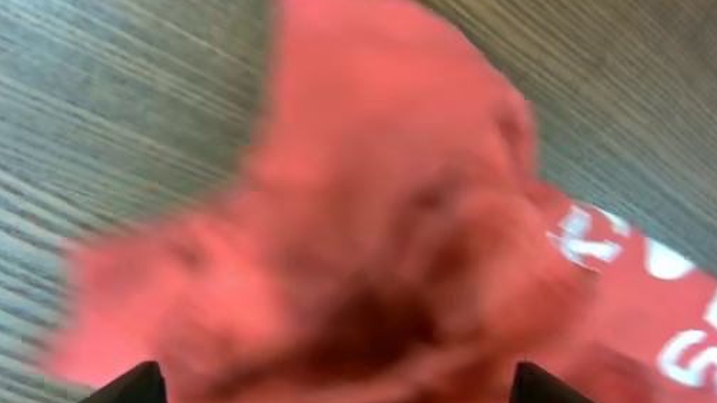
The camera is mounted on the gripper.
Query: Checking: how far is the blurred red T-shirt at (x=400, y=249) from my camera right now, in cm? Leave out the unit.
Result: 18.2
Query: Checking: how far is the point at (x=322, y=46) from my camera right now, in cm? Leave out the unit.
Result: 15.9
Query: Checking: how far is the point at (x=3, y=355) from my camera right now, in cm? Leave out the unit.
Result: 14.9
